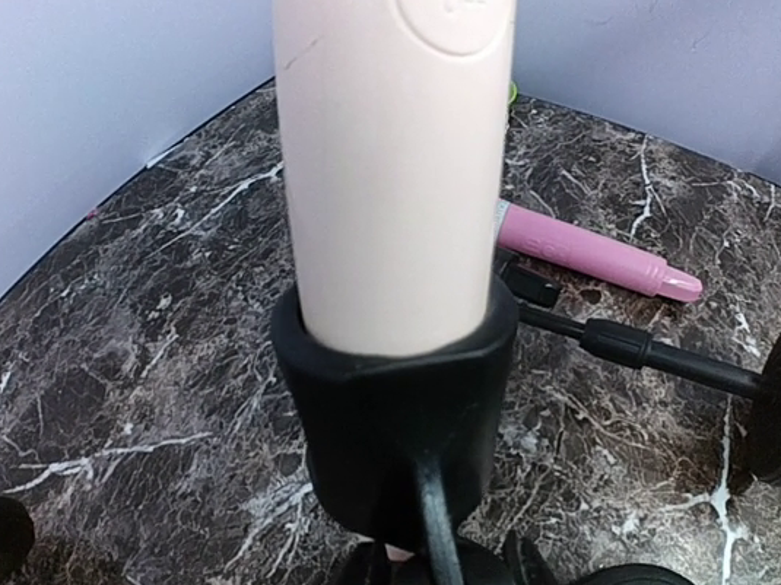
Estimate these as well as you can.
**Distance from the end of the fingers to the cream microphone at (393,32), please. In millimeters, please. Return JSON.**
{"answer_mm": 94}

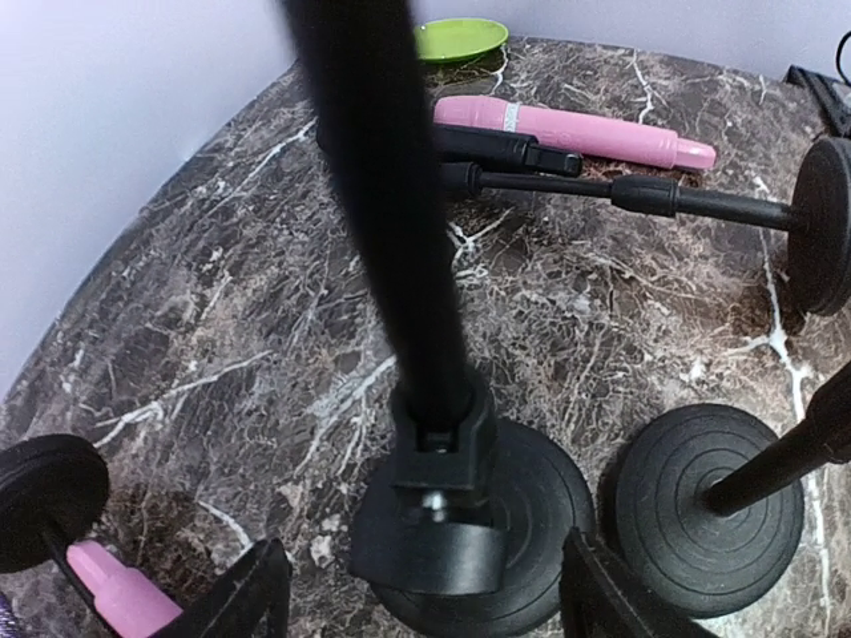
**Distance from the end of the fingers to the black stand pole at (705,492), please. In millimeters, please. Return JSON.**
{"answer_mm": 153}

